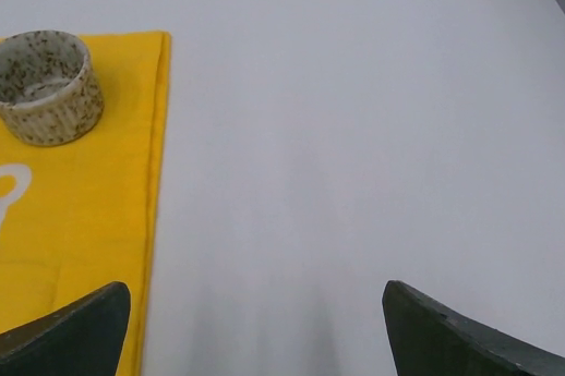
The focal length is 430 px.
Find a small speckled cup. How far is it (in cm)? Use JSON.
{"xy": [35, 79], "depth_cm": 29.6}
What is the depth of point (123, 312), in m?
0.14
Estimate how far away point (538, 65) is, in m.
0.32
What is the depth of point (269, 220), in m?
0.25
